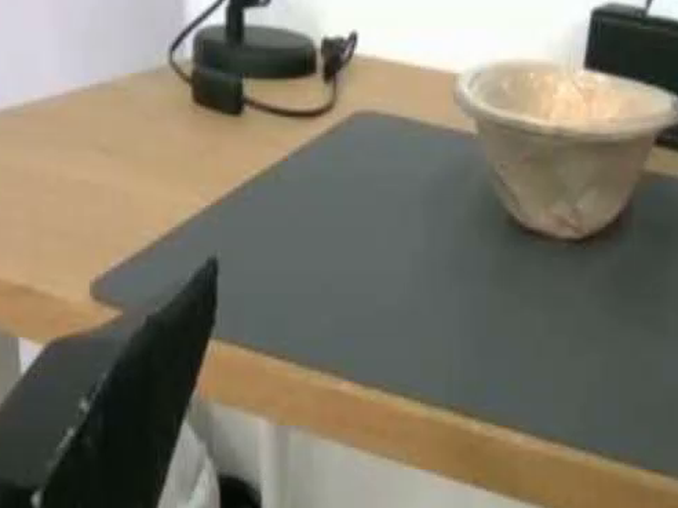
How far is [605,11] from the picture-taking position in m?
0.681

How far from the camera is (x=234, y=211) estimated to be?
1.433 ft

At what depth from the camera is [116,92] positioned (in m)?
0.659

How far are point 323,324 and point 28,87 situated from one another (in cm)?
84.5

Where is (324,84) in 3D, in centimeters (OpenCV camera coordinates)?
(-1.3, -14.4, 77.4)

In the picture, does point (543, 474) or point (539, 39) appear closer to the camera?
point (543, 474)

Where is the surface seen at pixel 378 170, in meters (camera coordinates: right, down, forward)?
(0.032, -0.050, 0.526)

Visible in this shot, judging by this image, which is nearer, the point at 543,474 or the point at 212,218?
the point at 543,474

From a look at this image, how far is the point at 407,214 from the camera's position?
1.489 ft

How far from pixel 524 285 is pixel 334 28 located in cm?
67.2

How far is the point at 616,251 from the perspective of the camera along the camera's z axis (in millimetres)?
428

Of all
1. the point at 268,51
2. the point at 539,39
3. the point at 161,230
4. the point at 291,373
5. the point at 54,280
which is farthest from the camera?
the point at 539,39

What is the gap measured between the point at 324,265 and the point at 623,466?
18.7 centimetres

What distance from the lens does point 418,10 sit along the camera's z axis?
0.932 m

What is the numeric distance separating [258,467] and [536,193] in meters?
0.894

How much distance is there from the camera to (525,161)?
0.397 metres

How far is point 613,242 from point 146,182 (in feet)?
1.040

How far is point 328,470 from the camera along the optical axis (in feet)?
3.991

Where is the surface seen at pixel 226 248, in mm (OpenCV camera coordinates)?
(-62, -3, 390)

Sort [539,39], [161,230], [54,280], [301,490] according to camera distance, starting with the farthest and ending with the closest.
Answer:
[301,490] > [539,39] > [161,230] > [54,280]

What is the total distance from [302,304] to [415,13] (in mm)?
661

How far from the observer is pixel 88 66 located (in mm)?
1076
